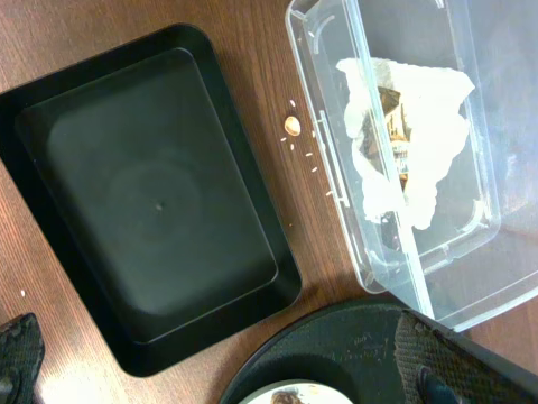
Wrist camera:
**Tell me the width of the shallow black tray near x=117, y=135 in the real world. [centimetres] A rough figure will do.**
~20 centimetres

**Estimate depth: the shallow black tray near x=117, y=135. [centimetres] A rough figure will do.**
~33 centimetres

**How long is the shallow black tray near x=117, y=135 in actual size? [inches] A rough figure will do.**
~11 inches

